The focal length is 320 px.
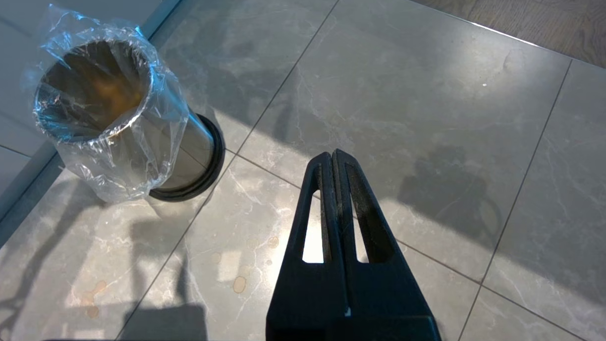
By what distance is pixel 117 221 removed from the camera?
0.742 metres

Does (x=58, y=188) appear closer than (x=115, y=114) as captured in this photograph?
No

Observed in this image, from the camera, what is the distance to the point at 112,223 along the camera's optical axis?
741 mm

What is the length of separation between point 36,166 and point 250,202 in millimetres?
506

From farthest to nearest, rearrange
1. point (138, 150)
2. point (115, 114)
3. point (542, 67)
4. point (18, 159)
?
point (542, 67)
point (18, 159)
point (115, 114)
point (138, 150)

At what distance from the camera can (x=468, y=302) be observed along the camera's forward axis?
614 millimetres

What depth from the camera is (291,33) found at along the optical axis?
2.816 feet

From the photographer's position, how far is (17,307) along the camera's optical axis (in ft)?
2.311

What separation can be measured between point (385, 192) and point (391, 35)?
0.424m

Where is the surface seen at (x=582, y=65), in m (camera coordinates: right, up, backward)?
(0.671, 0.253, -0.750)

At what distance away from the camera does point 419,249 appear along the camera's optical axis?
2.147ft

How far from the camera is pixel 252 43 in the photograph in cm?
86.0

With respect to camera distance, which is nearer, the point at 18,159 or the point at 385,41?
the point at 18,159

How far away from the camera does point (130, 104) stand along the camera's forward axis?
2.024 ft

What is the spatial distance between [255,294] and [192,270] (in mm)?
151

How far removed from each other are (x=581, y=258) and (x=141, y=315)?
91.5 centimetres

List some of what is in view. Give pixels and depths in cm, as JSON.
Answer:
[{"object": "lined metal bin", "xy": [121, 119], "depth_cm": 49.9}]

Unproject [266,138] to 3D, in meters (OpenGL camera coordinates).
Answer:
(-0.088, 0.076, -0.771)
